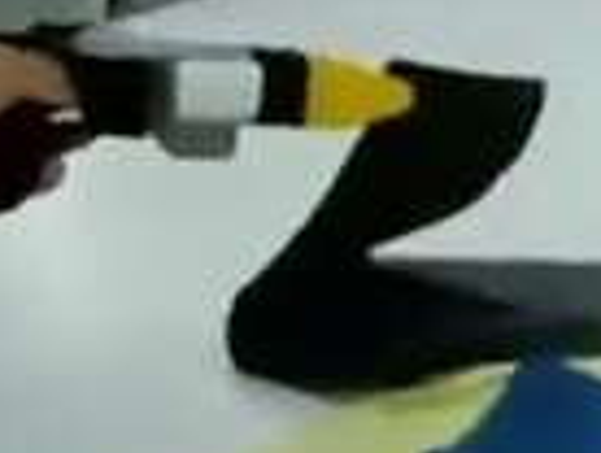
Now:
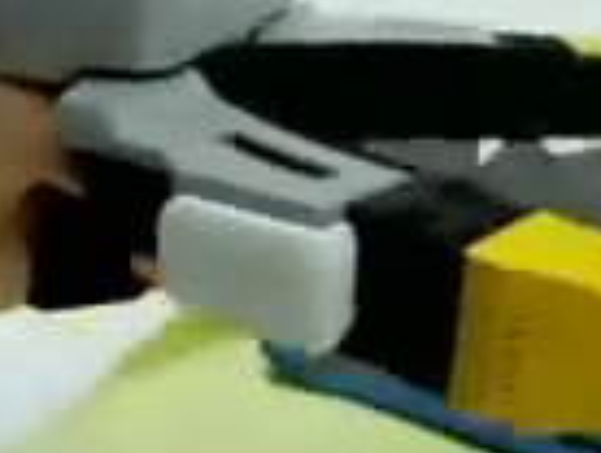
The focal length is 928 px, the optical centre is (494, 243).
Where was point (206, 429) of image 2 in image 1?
out of view
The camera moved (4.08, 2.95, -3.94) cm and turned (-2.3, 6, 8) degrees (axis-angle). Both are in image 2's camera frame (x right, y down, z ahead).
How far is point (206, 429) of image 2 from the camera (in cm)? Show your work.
Same point in image 1: out of view, so can't triangulate
Depth ≈ 32.4 cm
